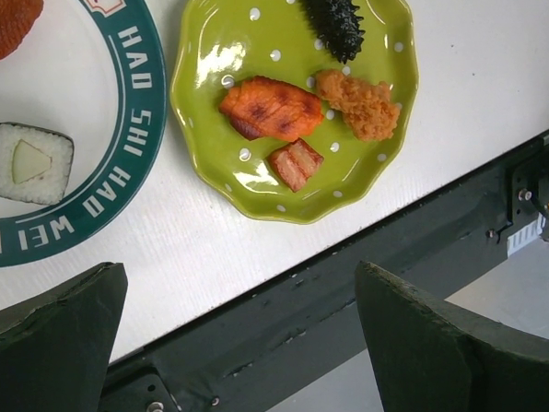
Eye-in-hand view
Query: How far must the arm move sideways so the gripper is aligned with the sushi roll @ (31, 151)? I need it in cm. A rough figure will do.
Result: 11 cm left.
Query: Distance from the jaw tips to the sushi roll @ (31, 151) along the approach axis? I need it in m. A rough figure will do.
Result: 0.09 m.
